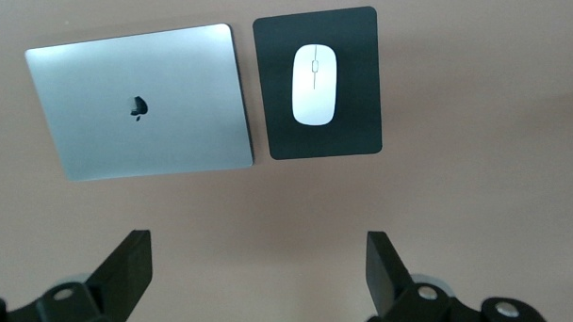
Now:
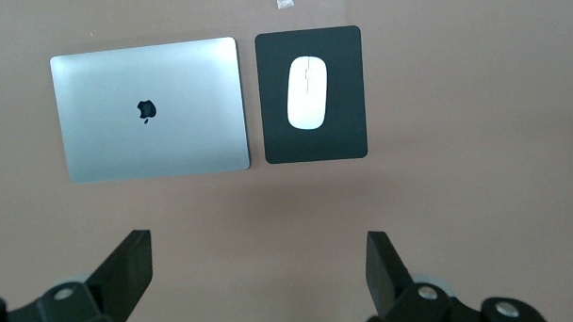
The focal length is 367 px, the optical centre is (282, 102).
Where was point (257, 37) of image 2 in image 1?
[256, 22]
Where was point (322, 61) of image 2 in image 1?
[331, 50]
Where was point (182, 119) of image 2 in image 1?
[176, 115]
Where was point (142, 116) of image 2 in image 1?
[133, 113]
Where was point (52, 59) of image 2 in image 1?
[27, 52]
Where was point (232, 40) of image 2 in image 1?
[226, 26]
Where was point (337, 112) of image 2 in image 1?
[349, 106]
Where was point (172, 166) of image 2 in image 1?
[170, 164]
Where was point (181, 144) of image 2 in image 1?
[178, 142]
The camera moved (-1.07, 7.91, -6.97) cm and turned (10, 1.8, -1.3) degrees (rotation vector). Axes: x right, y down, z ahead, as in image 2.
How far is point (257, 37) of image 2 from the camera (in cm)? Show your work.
In image 1: (256, 22)
Lens distortion: small
Without the rotation = (256, 22) rotated by (-10, -1.8, 1.3) degrees = (246, 86)
Disparity in y = 86 - 37 = 49 px
Pixels from centre = 86 - 102 = -16 px
Depth = (focal length * move down - pixels from centre * move ahead) / disparity = (367 * 7.91 - (-16) * (-6.97)) / 49 = (2902.97 - 111.52) / 49 = 2791.45 / 49 = 57.0 cm
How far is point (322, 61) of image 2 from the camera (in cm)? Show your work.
In image 1: (331, 50)
Lens distortion: small
Without the rotation = (331, 50) rotated by (-10, -1.8, 1.3) degrees = (319, 115)
Disparity in y = 115 - 61 = 54 px
Pixels from centre = 115 - 102 = 13 px
Depth = (focal length * move down - pixels from centre * move ahead) / disparity = (367 * 7.91 - 13 * (-6.97)) / 54 = (2902.97 - (-90.61)) / 54 = 2993.58 / 54 = 55.4 cm
